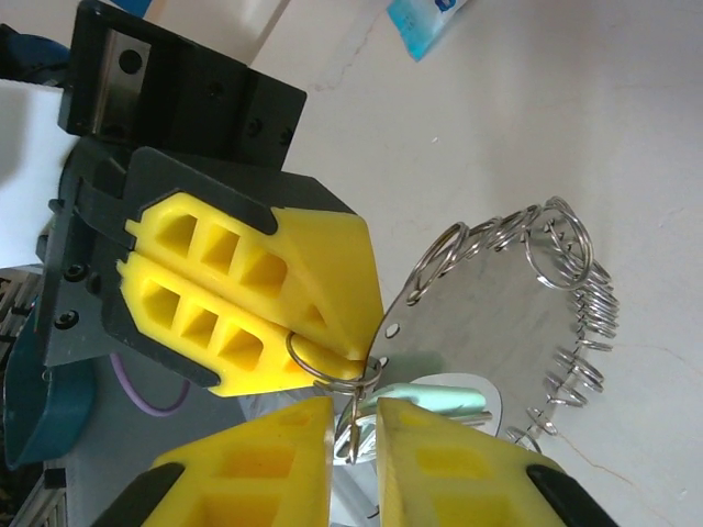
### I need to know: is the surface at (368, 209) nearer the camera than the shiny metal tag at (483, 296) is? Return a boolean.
false

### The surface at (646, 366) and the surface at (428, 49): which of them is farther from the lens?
the surface at (428, 49)

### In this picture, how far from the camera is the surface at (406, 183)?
about 34.5 centimetres

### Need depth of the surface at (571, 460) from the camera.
about 22.1 centimetres

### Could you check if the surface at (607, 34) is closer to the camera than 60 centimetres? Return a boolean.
true

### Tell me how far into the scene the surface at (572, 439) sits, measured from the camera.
about 22.3 centimetres

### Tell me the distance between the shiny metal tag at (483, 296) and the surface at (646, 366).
about 14.6 centimetres

